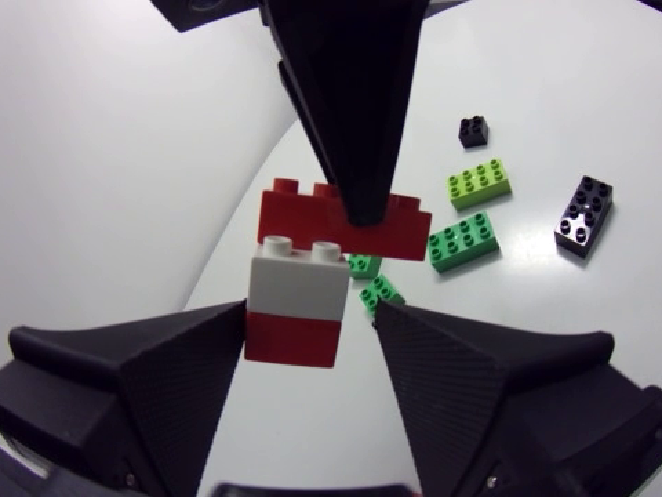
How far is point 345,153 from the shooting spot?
9.5cm

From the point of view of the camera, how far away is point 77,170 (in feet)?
1.527

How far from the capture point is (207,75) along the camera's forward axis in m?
0.678

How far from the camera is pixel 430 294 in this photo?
0.904 feet

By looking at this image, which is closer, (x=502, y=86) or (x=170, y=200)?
(x=502, y=86)

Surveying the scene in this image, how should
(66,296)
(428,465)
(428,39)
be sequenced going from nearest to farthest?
(428,465)
(66,296)
(428,39)

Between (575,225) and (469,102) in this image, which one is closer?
(575,225)

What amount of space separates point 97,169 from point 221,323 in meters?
0.626

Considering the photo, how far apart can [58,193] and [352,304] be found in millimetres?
588

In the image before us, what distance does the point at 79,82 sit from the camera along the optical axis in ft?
1.450

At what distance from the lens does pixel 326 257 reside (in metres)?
0.099

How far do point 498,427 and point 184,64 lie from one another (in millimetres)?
863

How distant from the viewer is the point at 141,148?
0.568m

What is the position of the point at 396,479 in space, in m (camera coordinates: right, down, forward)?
(0.054, 0.182, 0.193)

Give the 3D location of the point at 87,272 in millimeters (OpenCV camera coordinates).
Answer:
(-479, 59, 484)

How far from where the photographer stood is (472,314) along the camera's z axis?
0.779 ft

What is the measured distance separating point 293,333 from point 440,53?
0.612 metres
